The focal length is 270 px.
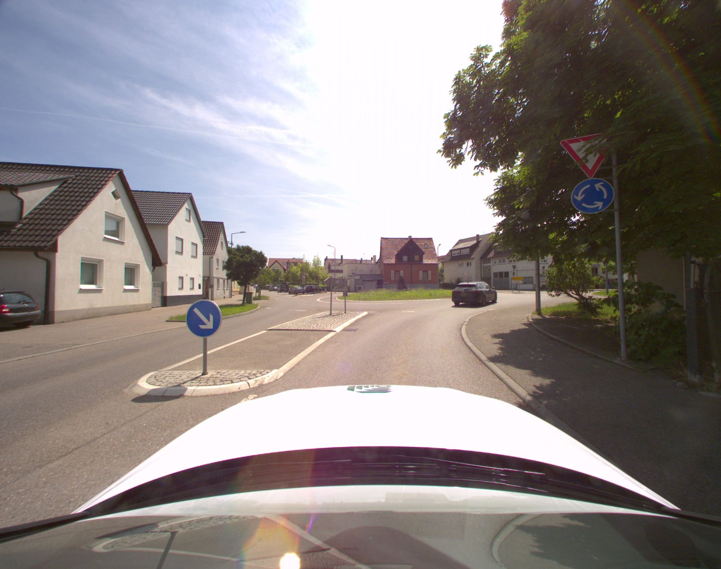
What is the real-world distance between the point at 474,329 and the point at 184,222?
23.4m

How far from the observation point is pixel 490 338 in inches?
261

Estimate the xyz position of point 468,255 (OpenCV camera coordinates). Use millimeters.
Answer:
(20805, -5434, 54858)

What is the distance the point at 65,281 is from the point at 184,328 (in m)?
6.41

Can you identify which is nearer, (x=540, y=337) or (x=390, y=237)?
(x=540, y=337)

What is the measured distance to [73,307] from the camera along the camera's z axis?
465 inches

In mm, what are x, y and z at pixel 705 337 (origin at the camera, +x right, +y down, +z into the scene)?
(4270, 672, 3387)

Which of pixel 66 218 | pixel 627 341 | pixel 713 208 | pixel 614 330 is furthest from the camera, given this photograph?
pixel 66 218

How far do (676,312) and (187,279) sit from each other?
26.6m

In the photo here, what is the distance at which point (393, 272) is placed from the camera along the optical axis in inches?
1806

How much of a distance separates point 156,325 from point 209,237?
73.3 ft

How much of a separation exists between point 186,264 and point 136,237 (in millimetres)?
6731

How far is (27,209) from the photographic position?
37.2 ft

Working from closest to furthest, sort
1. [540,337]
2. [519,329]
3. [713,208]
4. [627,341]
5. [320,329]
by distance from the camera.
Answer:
[713,208] → [627,341] → [540,337] → [519,329] → [320,329]

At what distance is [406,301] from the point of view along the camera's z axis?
21.2 metres

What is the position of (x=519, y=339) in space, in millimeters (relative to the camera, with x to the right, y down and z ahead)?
(3595, 1311, 6298)

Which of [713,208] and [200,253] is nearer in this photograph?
[713,208]

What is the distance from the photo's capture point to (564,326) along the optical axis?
729cm

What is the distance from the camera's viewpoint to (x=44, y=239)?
10.7m

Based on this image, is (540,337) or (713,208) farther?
(540,337)

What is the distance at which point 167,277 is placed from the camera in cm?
1947

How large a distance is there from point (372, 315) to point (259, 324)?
502 centimetres

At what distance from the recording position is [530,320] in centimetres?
840
